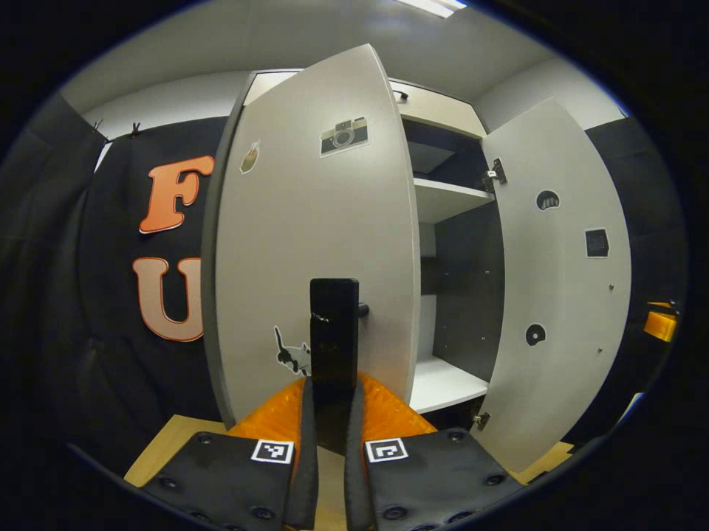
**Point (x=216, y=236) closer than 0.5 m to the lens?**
yes

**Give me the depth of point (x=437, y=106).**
0.399 m

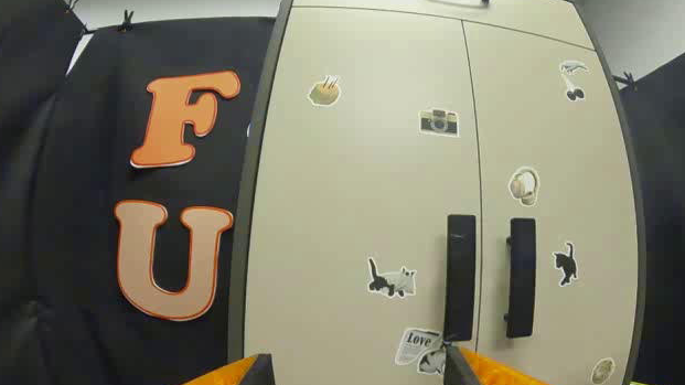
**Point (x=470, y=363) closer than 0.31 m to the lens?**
yes

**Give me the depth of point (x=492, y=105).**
0.424 m

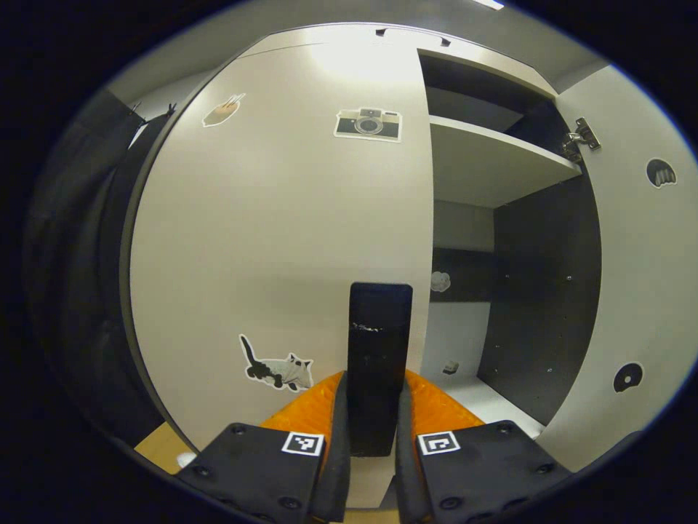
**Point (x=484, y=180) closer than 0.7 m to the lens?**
yes

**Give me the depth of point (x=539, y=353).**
0.255 m

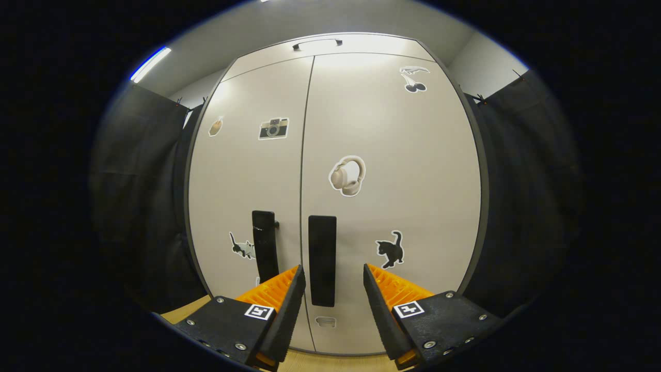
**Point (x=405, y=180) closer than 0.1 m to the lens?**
no

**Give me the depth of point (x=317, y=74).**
0.222 m

